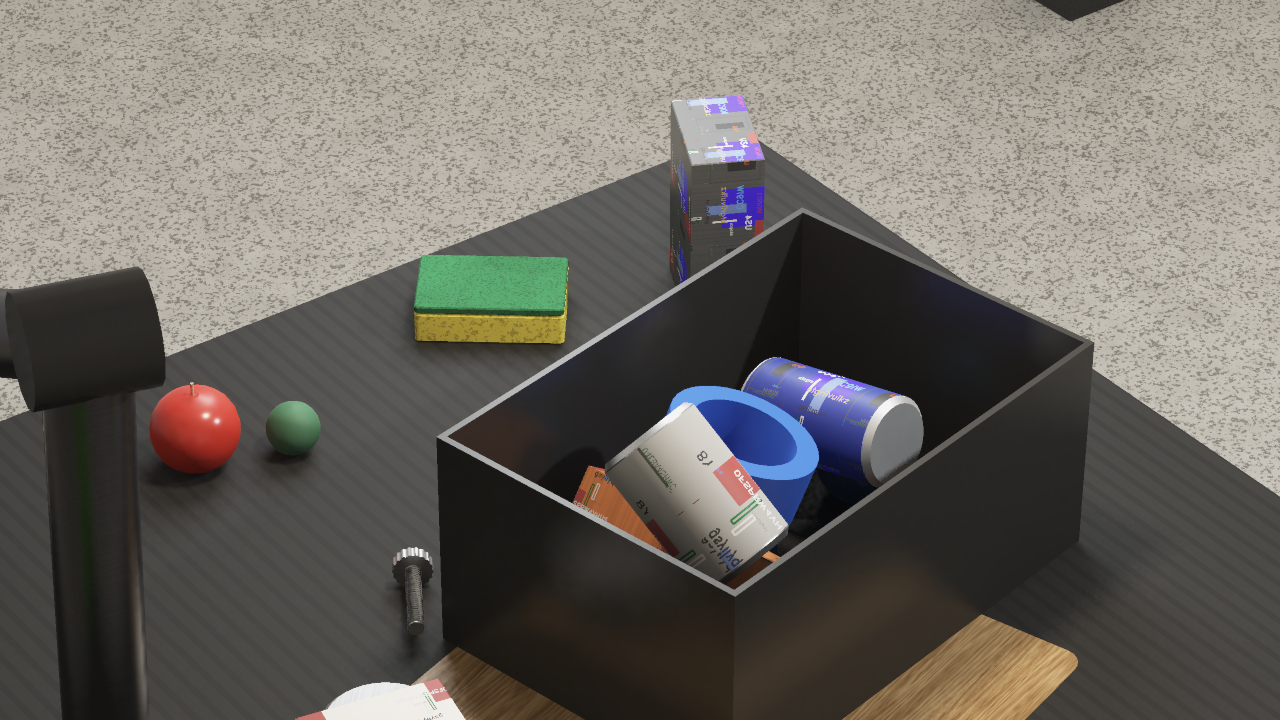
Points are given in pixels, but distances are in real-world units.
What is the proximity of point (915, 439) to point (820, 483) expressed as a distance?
13.1 cm

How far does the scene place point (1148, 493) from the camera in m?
2.958

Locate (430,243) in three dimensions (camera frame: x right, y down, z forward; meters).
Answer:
(-0.247, -0.137, 4.833)

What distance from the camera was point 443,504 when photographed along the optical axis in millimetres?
2748

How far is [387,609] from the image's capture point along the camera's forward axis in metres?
2.844

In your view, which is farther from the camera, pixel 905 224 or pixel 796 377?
pixel 905 224

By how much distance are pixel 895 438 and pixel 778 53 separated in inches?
94.87

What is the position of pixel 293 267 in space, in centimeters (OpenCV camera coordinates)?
(-40.4, -10.8, 479.0)

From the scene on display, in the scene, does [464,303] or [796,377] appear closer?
[796,377]

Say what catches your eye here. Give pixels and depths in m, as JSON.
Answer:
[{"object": "sponge", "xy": [491, 299], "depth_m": 3.106}]

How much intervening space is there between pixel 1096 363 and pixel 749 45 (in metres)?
0.805

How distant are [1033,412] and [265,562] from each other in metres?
0.551

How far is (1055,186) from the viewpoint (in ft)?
16.207

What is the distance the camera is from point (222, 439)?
2.947m

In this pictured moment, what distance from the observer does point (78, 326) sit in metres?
2.128

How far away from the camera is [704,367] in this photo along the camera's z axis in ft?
9.608

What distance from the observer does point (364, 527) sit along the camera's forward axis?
292.3 centimetres

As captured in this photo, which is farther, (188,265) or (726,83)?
(726,83)
